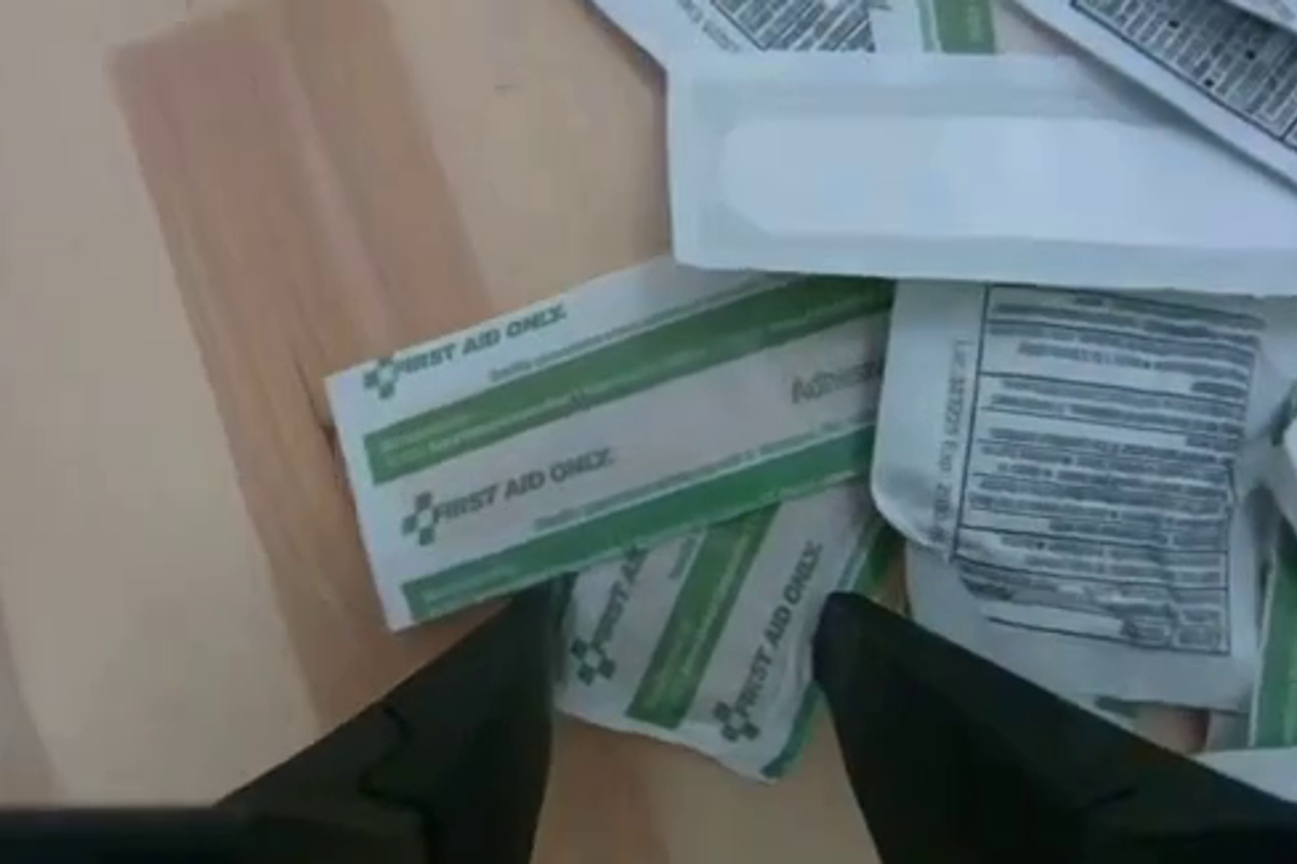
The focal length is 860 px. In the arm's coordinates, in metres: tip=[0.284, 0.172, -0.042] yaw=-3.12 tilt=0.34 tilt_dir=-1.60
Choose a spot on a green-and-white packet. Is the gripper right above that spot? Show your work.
Green-and-white packet: at (655, 402)
Going straight down, the gripper lands at: (694, 626)
Offset right in the picture ≈ -0.005 m
Offset up in the picture ≈ 0.028 m
Picture right, in the arm's axes = (cos(yaw), sin(yaw)) = (cos(-3.12), sin(-3.12)) = (-1.000, -0.022)
Picture up, in the arm's axes = (-sin(yaw), cos(yaw)) = (0.022, -1.000)
Move = offset right * picture right + offset up * picture up = -0.005 * (-1.000, -0.022) + 0.028 * (0.022, -1.000) = (0.006, -0.028) m
Goal = tip + move = (0.284, 0.172) + (0.006, -0.028) = (0.290, 0.144) m
Length of the move = sqrt(0.006^2 + (-0.028)^2) = 0.029 m
Lined up (within 0.02 m)? 0.029 >= 0.02, so no
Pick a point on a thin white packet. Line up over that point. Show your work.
Thin white packet: at (1080, 402)
Going straight down, the gripper lands at: (694, 626)
Offset right in the picture ≈ 0.045 m
Offset up in the picture ≈ 0.028 m
Picture right, in the arm's axes = (cos(yaw), sin(yaw)) = (cos(-3.12), sin(-3.12)) = (-1.000, -0.022)
Picture up, in the arm's axes = (-sin(yaw), cos(yaw)) = (0.022, -1.000)
Move = offset right * picture right + offset up * picture up = 0.045 * (-1.000, -0.022) + 0.028 * (0.022, -1.000) = (-0.044, -0.029) m
Goal = tip + move = (0.284, 0.172) + (-0.044, -0.029) = (0.240, 0.143) m
Length of the move = sqrt((-0.044)^2 + (-0.029)^2) = 0.053 m
Already lined up (within 0.02 m)? 0.053 >= 0.02, so no
